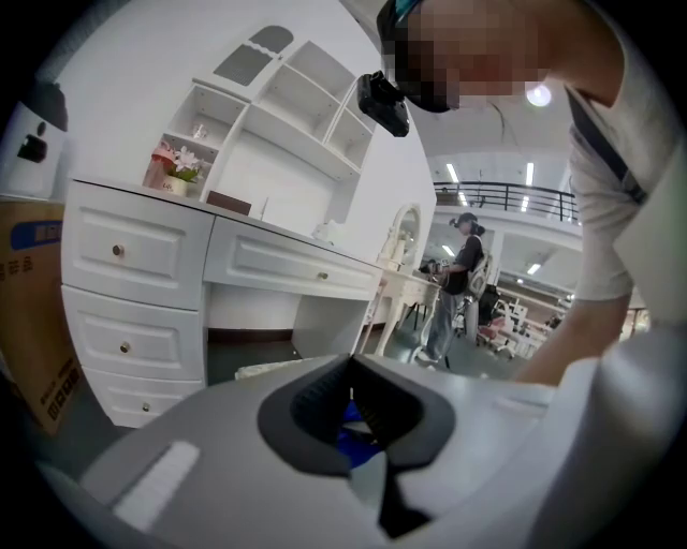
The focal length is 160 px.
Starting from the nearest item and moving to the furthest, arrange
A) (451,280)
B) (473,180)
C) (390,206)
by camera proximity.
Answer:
1. (451,280)
2. (390,206)
3. (473,180)

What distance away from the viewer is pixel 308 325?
3.318 feet

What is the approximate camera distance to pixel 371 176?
1.24 m

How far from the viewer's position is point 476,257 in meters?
1.23

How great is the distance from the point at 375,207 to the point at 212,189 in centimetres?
121.2

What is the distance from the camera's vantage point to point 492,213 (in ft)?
9.62

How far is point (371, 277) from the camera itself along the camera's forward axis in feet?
2.12

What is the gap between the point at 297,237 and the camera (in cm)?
40.1

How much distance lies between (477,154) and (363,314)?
6.08m

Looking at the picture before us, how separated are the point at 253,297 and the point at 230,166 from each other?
30.38 inches

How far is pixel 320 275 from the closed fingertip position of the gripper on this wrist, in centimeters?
38.2

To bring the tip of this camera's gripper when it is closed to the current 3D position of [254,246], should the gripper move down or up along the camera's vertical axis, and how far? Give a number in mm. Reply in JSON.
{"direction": "up", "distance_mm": 119}

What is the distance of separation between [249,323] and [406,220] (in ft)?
6.33

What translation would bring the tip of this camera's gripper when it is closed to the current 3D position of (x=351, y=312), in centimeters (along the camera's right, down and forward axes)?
(0.8, 13.6, 65.3)

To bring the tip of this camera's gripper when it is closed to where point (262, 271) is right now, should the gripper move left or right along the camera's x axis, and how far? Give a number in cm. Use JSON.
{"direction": "left", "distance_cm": 22.1}

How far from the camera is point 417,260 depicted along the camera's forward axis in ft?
6.82

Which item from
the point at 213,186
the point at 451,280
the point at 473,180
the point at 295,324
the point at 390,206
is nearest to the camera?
the point at 213,186

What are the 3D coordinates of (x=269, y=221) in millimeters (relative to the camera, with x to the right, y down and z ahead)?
(-459, -308, 858)

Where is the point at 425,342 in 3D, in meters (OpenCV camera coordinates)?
(1.013, 0.906, 1.888)

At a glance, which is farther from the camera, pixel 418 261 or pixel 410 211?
pixel 418 261

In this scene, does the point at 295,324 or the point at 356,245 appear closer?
the point at 295,324

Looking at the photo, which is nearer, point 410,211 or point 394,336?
point 410,211

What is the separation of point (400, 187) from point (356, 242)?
2.790ft

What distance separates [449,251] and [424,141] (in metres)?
3.90

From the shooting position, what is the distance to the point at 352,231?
1276 millimetres

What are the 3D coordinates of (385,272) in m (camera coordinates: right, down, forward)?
(0.322, -0.008, 1.348)

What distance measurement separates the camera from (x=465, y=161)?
3731mm
